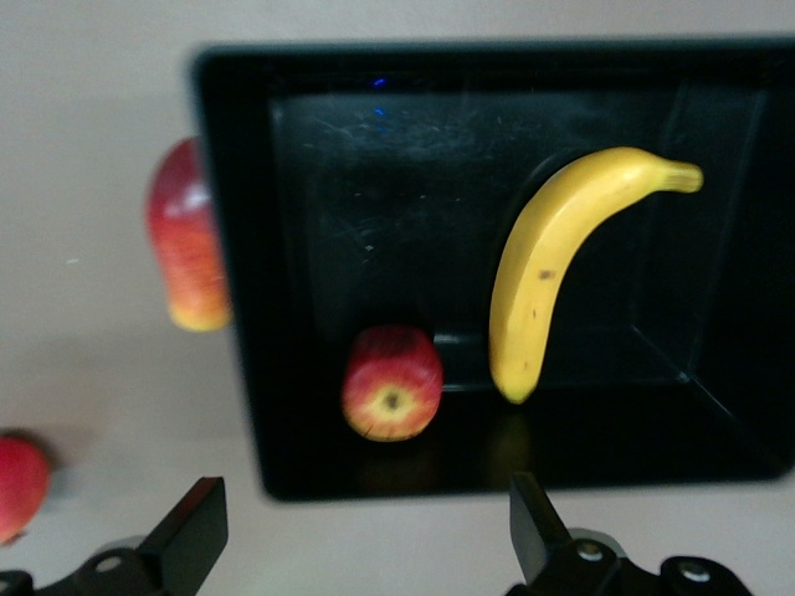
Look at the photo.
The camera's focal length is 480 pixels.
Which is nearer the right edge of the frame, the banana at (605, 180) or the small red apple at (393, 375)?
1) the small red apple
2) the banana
2
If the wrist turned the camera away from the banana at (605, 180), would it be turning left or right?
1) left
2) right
1
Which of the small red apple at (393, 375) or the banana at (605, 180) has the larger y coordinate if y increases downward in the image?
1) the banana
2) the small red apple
2
